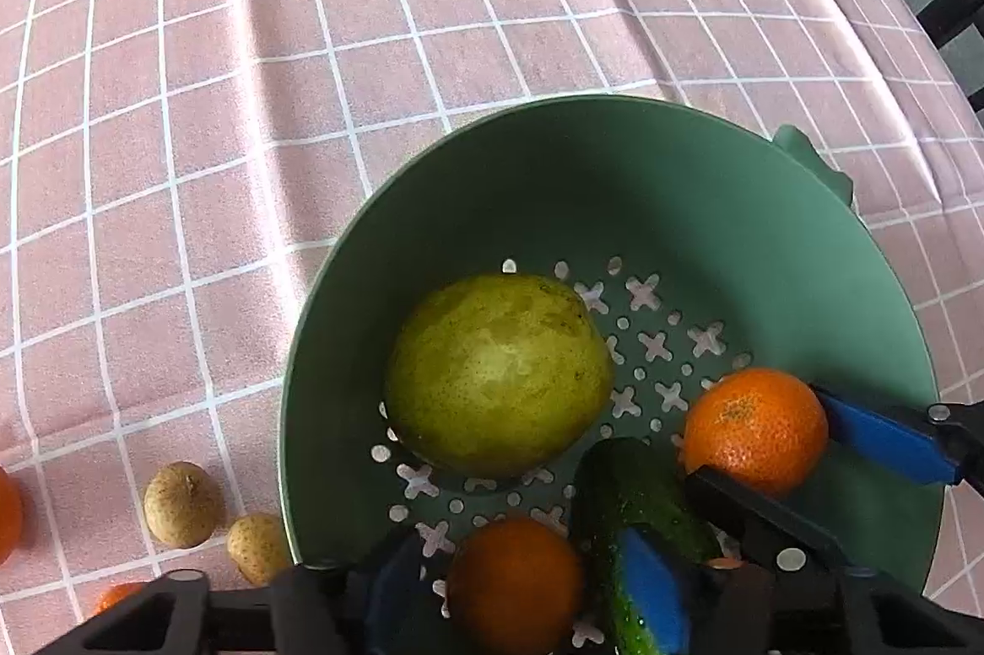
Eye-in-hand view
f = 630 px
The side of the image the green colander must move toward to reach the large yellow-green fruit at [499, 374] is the left.
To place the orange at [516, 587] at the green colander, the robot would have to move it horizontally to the right in the image.
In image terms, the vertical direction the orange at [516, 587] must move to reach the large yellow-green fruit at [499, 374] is up.
